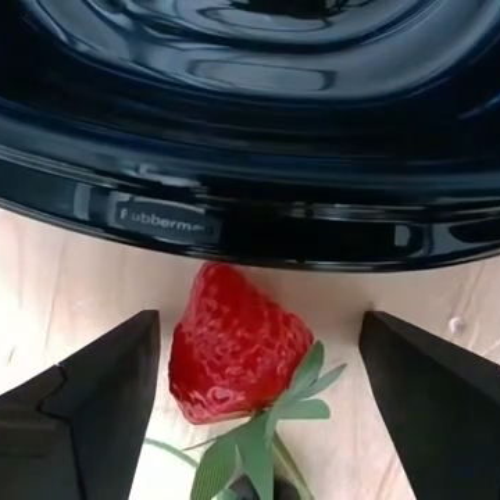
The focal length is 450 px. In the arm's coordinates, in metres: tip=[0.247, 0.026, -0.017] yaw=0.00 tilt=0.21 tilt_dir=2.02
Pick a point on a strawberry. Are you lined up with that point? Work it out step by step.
Strawberry: pixel (232, 345)
Going straight down, the gripper lands at: (252, 333)
Error right in the image ≈ -0.004 m
Error up in the image ≈ 0.004 m
Image right, in the arm's axes = (cos(yaw), sin(yaw)) = (cos(0.00), sin(0.00)) = (1.000, 0.000)
Image up, in the arm's axes = (-sin(yaw), cos(yaw)) = (0.000, 1.000)
Move = error right × image right + error up × image up = -0.004 × (1.000, 0.000) + 0.004 × (0.000, 1.000) = (-0.004, 0.004) m
Target = tip + move = (0.247, 0.026) + (-0.004, 0.004) = (0.243, 0.030) m
Length of the move = √((-0.004)² + 0.004²) = 0.006 m
Lined up (within 0.02 m)? 0.006 < 0.02, so yes
